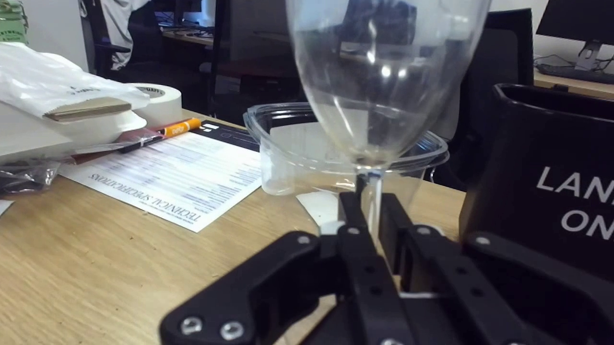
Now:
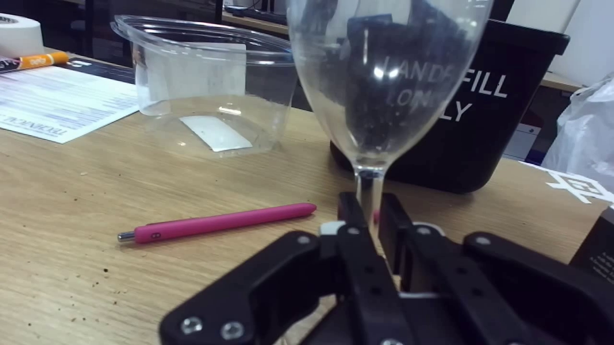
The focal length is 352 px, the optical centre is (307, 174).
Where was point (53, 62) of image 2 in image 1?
[188, 129]
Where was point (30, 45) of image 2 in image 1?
[173, 114]
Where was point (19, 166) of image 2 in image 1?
[163, 263]
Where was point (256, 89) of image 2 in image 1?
hidden
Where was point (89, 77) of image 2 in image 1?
[217, 144]
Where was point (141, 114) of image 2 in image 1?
[263, 191]
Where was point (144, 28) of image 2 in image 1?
[272, 115]
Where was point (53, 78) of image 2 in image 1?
[189, 148]
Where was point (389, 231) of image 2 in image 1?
on the gripper
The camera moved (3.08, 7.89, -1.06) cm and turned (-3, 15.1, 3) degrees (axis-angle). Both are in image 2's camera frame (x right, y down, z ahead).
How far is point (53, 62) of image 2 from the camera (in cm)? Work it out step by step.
Same point in image 1: (188, 129)
Lens distortion: small
With the camera's turn undone = (188, 129) rotated by (3, -15.1, -3) degrees = (67, 112)
Shift in y = 112 − 62 = 50 px
Pixels from centre = 112 − 174 = -62 px
Depth = (focal length × move down − pixels from centre × move ahead) ÷ shift = (352 × 7.89 − (-62) × (-1.06)) ÷ 50 = (2777.28 − 65.72) ÷ 50 = 2711.56 ÷ 50 = 54.2 cm
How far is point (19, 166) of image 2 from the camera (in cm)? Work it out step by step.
Same point in image 1: (163, 263)
Lens distortion: small
With the camera's turn undone = (163, 263) rotated by (3, -15.1, -3) degrees = (47, 267)
Shift in y = 267 − 166 = 101 px
Pixels from centre = 267 − 174 = 93 px
Depth = (focal length × move down − pixels from centre × move ahead) ÷ shift = (352 × 7.89 − 93 × (-1.06)) ÷ 101 = (2777.28 − (-98.58)) ÷ 101 = 2875.86 ÷ 101 = 28.5 cm
